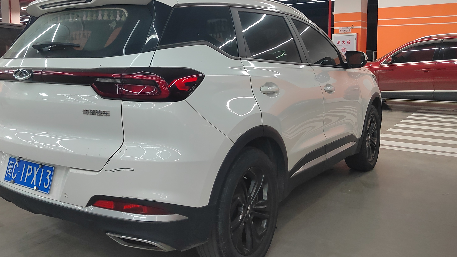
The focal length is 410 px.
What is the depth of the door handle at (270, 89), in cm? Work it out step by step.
Edge pixels: (260, 86), (279, 90)
Actual size ≈ 11.6 cm
Apparent size = √((279 - 260)² + (90 - 86)²) = 19 px
Distance = focal length · actual size / apparent size = 410 · 11.6 / 19 = 250.3 cm
